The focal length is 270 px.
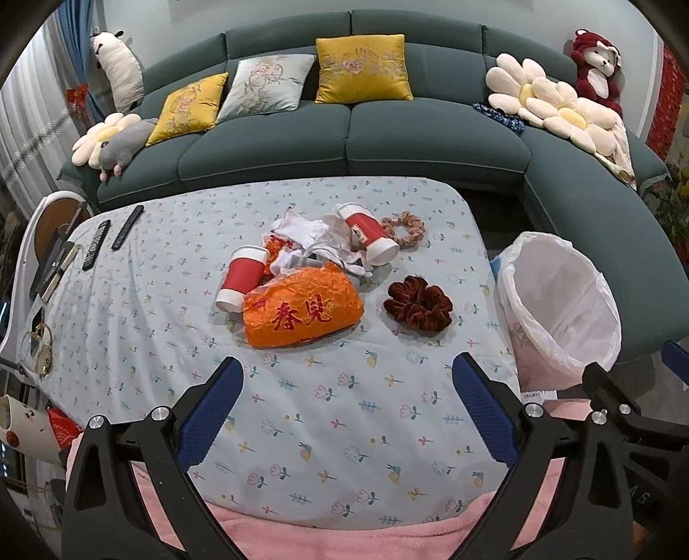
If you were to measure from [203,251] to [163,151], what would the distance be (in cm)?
95.0

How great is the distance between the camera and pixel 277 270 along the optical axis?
0.348m

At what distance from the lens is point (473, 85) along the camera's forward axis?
956 mm

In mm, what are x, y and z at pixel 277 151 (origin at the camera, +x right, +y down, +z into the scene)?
(-241, -451, 835)

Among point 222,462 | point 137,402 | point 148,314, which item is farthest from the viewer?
point 148,314

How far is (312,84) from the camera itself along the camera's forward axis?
102.0cm

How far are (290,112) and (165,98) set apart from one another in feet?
3.157

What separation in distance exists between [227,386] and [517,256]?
0.403 metres

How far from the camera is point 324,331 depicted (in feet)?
1.010

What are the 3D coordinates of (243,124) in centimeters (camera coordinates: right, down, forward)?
(-43.0, -65.4, 92.2)

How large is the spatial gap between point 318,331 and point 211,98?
1362 millimetres

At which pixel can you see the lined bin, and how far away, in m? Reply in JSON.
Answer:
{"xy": [560, 310], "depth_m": 0.409}

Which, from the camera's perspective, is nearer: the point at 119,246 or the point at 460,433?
the point at 460,433

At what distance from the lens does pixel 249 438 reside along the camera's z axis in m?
0.249

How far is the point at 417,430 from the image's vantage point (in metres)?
0.248

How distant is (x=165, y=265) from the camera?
420 millimetres

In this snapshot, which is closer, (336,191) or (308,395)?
(308,395)

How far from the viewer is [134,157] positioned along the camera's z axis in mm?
945
